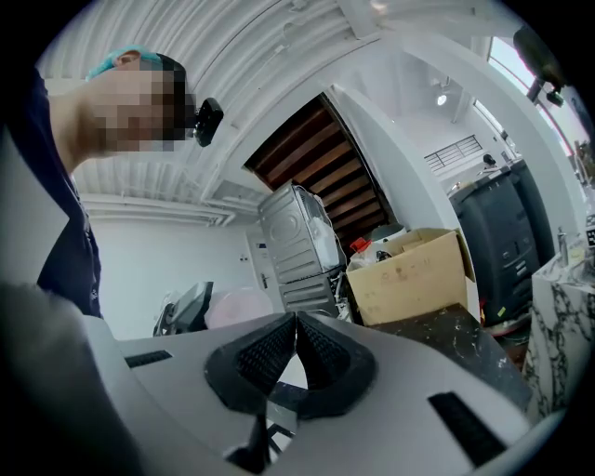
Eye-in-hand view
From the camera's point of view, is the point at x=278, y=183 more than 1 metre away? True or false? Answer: True
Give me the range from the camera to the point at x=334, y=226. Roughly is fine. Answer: Around 2.5 metres
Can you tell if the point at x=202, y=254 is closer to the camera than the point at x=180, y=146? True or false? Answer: False
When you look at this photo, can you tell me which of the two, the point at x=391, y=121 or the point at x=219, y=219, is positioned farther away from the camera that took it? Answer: The point at x=219, y=219
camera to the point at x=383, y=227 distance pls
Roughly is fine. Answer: Around 1.4 metres
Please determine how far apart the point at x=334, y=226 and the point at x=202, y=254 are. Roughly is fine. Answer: Around 2.4 metres
